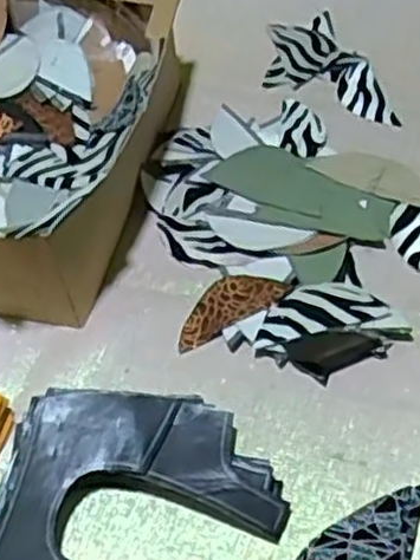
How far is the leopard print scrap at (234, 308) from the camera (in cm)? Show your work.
Opposite edges: (178, 350), (290, 285)
Physical span ≈ 10.4 cm
Span in pixels = √((290 - 178)² + (350 - 285)²) = 129 px
Focal length ≈ 820 px
Distance = focal length × physical span / span in pixels = 820 × 10.4 / 129 = 66.1 cm
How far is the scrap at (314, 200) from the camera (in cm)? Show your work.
Opposite edges: (206, 173), (389, 225)
Physical span ≈ 16.9 cm
Span in pixels = √((389 - 206)² + (225 - 173)²) = 190 px
Distance = focal length × physical span / span in pixels = 820 × 16.9 / 190 = 72.9 cm
